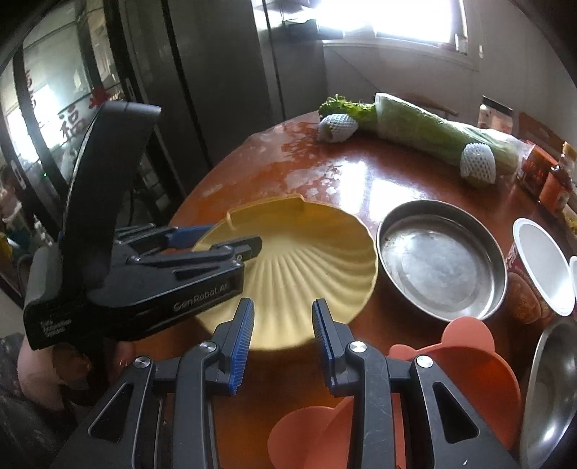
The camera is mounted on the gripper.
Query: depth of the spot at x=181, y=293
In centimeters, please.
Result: about 9.0 centimeters
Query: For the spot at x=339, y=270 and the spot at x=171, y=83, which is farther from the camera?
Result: the spot at x=171, y=83
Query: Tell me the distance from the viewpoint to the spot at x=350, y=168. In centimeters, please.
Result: about 29.4 centimeters
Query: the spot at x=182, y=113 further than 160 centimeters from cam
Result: no
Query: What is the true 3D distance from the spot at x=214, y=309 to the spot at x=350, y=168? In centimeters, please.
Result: about 25.7 centimeters
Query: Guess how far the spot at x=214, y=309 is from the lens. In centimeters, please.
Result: about 15.3 centimeters
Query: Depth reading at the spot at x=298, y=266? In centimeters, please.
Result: about 18.5 centimeters
